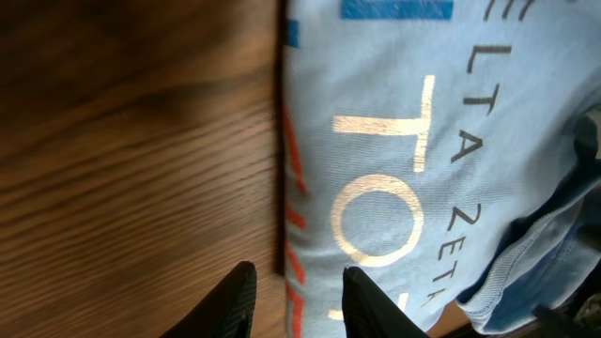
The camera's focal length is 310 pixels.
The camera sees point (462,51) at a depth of nine centimetres.
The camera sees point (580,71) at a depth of eleven centimetres.
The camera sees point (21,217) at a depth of eleven centimetres.
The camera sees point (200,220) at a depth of fourteen centimetres.
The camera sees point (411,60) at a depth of nine centimetres.
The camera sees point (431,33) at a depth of nine centimetres.
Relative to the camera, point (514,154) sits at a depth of twelve centimetres.
